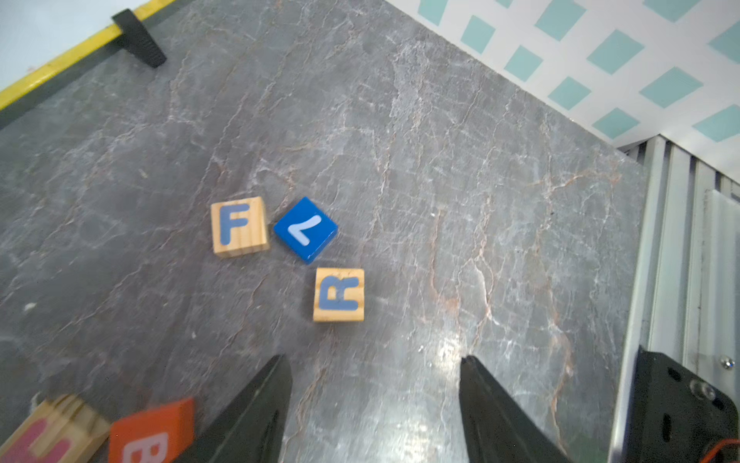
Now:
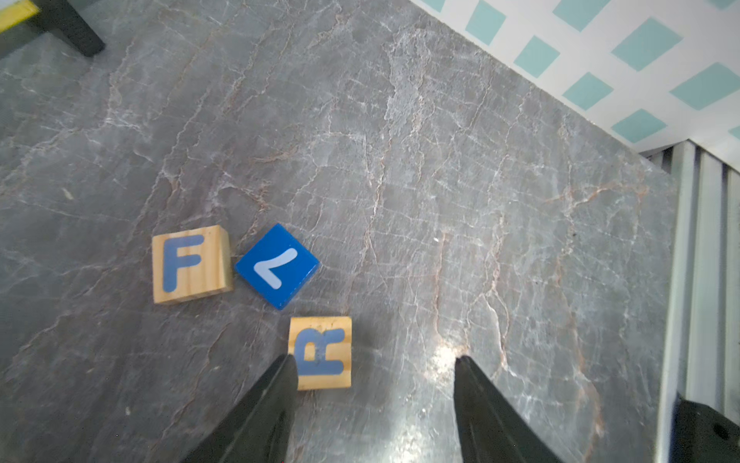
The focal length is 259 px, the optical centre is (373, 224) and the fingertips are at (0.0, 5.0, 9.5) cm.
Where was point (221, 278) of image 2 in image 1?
[263, 236]
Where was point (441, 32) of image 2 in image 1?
[438, 44]
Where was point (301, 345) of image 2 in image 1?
[325, 287]
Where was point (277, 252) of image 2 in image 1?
[305, 217]
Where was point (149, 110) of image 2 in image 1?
[201, 109]
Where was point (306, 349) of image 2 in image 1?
[329, 291]
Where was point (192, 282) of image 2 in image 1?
[242, 238]
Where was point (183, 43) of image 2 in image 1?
[225, 56]
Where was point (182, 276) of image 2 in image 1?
[234, 233]
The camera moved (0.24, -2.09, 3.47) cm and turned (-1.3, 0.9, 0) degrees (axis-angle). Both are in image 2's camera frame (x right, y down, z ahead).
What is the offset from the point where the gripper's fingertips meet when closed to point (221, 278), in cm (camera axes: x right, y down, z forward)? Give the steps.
Same point in image 1: (263, 236)
Lens distortion: small
With the camera's turn undone = (263, 236) rotated by (1.3, -0.9, 0) degrees = (258, 230)
Shift in y = 230 - 278 = -48 px
Pixels from centre = 230 - 224 = 6 px
Depth = (focal length × move down - pixels from centre × move ahead) / shift = (259 × (-2.09) - 6 × 3.47) / (-48) = (-541.31 - 20.82) / (-48) = -562.13 / (-48) = 11.7 cm
Right of the camera = (x - centre x) × depth / focal length = (221 - 373) × 11.7 / 259 = -6.9 cm
Down from the camera = (y - centre y) × depth / focal length = (278 - 224) × 11.7 / 259 = 2.4 cm
From the fingertips = (right, down, depth) - fingertips = (-6.9, 2.4, 11.7) - (0.0, 5.0, 9.5) = (-6.9, -2.6, 2.2) cm
Is that point where the fingertips would close? no
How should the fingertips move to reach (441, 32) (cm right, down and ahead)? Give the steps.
Same point in image 1: (438, 44)
Lens distortion: small
With the camera's turn undone = (438, 44) rotated by (1.3, -0.9, 0) degrees = (435, 36)
Shift in x = 435 - 441 = -6 px, too small to triangulate
Depth ≈ 22.5 cm
Right of the camera ≈ 6.0 cm
Down from the camera ≈ -15.6 cm
From the fingertips = (right, down, depth) - fingertips = (6.0, -15.6, 22.5) - (0.0, 5.0, 9.5) = (6.0, -20.6, 13.0) cm
Is that point where the fingertips would close? no
